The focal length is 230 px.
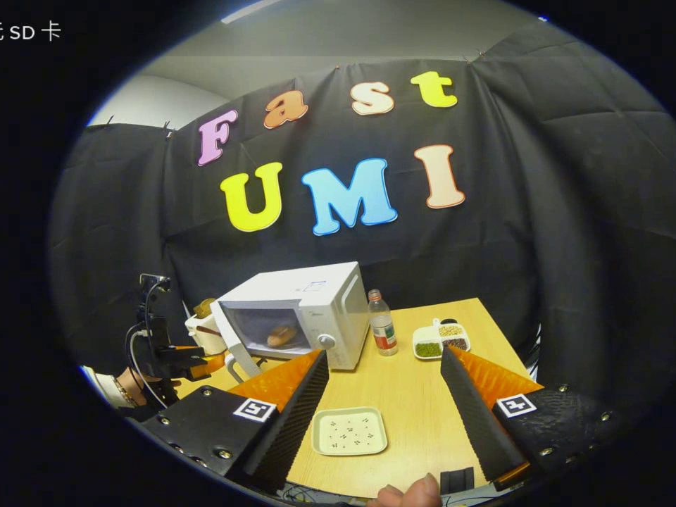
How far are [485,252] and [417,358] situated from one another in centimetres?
49.6

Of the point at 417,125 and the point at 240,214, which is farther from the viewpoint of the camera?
the point at 240,214

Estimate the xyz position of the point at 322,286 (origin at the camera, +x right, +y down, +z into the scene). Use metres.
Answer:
(-0.041, 0.092, 0.556)

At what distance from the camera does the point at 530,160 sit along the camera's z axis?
0.502 meters

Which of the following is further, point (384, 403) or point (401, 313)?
point (401, 313)

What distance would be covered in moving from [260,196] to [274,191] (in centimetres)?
6.9

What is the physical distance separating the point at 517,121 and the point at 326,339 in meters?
1.051

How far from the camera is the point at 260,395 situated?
8.5 centimetres

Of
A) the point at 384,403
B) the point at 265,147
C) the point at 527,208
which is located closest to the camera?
the point at 384,403

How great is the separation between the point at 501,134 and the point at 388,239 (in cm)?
67.6

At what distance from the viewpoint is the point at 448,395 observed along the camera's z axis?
343 mm

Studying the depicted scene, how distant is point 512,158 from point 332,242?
79.3 centimetres

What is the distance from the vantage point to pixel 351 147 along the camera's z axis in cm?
74.3

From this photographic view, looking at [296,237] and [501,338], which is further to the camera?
[296,237]

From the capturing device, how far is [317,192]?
799 millimetres

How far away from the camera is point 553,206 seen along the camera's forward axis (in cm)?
45.3

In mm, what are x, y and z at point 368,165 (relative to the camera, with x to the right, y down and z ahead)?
(97, -354, 741)

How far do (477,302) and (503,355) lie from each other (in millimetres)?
307

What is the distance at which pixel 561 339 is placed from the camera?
0.397 m

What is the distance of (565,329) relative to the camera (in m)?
0.386

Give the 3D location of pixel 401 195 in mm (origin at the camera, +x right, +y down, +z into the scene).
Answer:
(215, -231, 735)

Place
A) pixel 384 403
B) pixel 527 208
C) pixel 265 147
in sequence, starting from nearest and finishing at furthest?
pixel 384 403 < pixel 527 208 < pixel 265 147

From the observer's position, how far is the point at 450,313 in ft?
2.157
